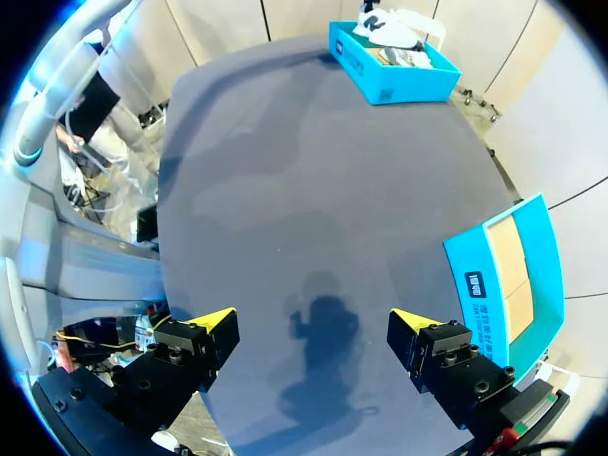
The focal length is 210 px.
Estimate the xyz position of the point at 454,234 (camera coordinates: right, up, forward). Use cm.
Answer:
(34.2, -1.2, 39.1)

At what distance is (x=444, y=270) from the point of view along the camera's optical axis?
1.228 feet

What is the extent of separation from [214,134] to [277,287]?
1.464 feet

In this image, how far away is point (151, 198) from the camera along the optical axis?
4.568 ft

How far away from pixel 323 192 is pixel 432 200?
253 millimetres

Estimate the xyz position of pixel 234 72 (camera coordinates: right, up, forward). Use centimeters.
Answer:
(-26.7, 58.5, 60.1)

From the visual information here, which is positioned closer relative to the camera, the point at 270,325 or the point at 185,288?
the point at 270,325

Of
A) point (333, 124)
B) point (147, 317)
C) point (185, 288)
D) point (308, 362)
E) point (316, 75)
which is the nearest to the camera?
point (308, 362)

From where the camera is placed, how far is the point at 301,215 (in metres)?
0.43

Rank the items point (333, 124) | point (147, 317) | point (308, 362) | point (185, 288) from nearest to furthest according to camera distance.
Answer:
point (308, 362), point (185, 288), point (333, 124), point (147, 317)

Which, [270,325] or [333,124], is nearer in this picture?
[270,325]

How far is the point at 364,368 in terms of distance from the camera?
340 millimetres

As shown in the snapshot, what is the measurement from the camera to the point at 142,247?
717 millimetres

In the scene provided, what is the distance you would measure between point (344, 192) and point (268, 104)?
0.35 meters

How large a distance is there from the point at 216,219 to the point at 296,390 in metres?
0.41

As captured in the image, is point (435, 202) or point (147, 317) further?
point (147, 317)

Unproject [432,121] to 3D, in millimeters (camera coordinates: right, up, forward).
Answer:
(370, 317, 474)

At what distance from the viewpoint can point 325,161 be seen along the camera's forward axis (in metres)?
0.46

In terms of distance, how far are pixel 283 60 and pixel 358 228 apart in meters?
0.67

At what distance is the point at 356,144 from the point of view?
0.47 metres

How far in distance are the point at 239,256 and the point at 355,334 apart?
0.28 metres

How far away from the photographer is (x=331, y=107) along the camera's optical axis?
0.50 meters

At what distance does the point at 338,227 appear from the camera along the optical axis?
41.8 cm
